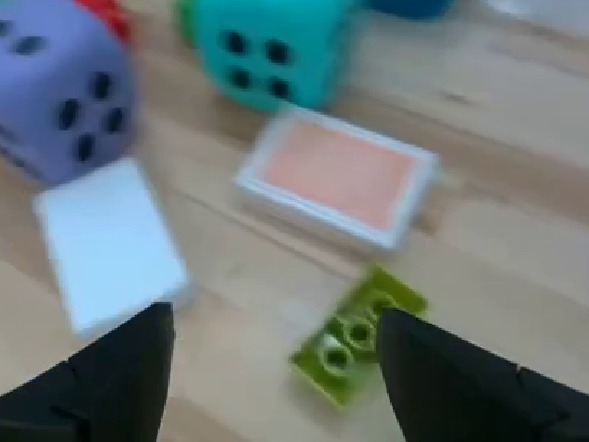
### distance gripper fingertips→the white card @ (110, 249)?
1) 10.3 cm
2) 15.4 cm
2)

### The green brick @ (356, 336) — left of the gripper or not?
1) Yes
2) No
2)

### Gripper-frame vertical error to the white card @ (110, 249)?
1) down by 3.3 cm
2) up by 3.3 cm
1)

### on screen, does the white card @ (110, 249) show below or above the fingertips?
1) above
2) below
1)

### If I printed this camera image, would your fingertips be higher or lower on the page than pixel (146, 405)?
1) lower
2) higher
2)

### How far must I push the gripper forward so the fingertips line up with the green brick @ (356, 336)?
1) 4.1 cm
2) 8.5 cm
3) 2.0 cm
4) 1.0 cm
2)

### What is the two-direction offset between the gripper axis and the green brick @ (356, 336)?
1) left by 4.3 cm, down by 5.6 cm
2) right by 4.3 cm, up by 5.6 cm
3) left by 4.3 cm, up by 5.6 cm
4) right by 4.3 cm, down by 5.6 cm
4)

